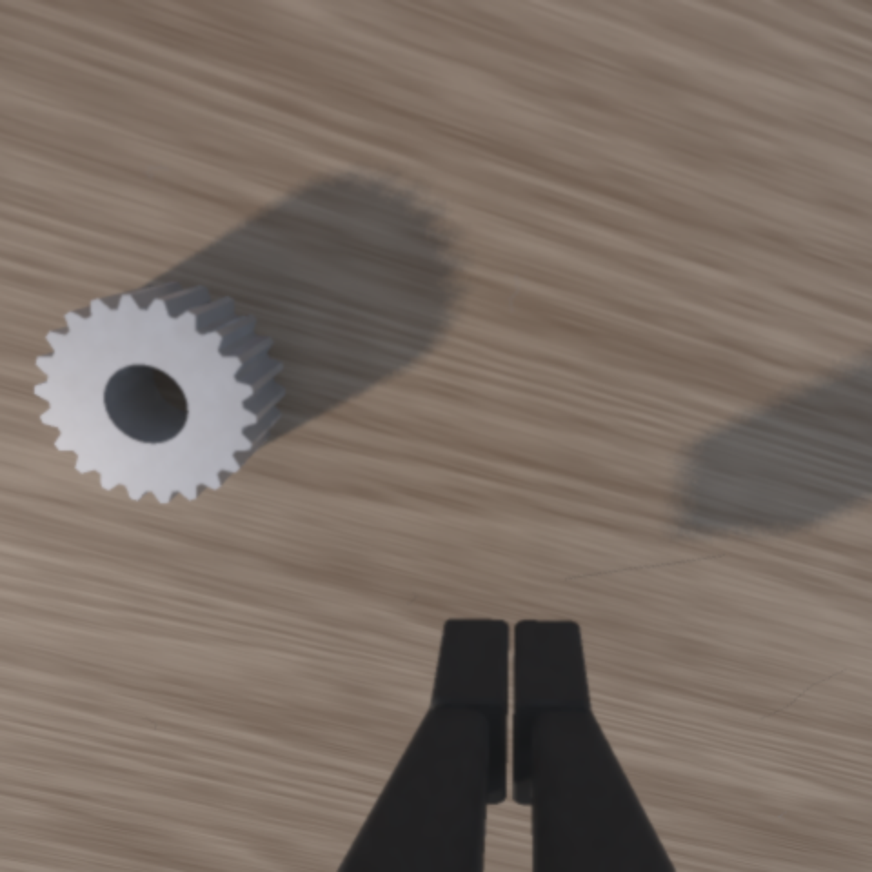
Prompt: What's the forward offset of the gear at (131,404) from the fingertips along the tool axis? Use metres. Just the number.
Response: 0.009

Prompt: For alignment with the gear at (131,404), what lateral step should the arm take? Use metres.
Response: left by 0.052

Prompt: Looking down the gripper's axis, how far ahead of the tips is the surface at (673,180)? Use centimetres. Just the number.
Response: 1.9

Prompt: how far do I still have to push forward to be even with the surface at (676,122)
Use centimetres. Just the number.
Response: 1.9

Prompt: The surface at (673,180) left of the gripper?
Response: no

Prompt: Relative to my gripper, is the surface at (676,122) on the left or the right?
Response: right

